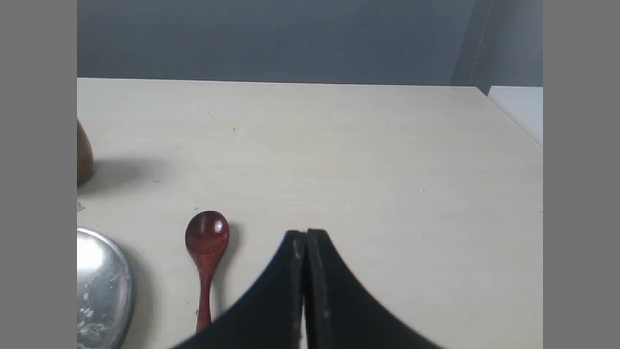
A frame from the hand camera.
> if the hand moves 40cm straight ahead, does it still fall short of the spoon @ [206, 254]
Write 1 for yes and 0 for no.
0
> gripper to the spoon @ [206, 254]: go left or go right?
left
